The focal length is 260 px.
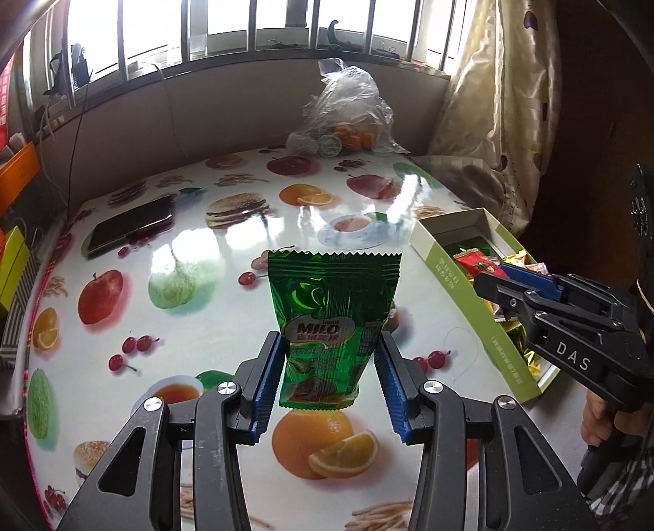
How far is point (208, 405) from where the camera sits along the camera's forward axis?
0.211ft

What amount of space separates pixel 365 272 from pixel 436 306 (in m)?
0.197

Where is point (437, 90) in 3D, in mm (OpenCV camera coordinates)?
(334, -534, 591)

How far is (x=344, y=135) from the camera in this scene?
1.505ft

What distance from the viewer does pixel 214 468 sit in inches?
1.62

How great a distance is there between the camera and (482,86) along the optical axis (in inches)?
20.40

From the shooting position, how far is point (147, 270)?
25.9cm

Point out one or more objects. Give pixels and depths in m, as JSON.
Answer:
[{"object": "phone", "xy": [131, 230], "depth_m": 0.293}, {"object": "fruit-print table", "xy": [195, 253], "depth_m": 0.284}, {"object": "green Milo sachet", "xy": [331, 323], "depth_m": 0.100}]

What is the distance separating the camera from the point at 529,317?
98 mm

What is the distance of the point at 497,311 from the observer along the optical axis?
0.674 ft

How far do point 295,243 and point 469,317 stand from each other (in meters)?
0.217

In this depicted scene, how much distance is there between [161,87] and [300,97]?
0.310 metres

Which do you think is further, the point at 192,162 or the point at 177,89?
the point at 192,162

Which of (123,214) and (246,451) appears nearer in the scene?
(246,451)

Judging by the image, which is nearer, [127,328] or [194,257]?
[127,328]

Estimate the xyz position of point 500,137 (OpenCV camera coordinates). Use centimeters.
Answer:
(45.0, -33.8, 49.4)

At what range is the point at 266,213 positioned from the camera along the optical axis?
34.1 centimetres

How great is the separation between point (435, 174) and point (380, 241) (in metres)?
0.454
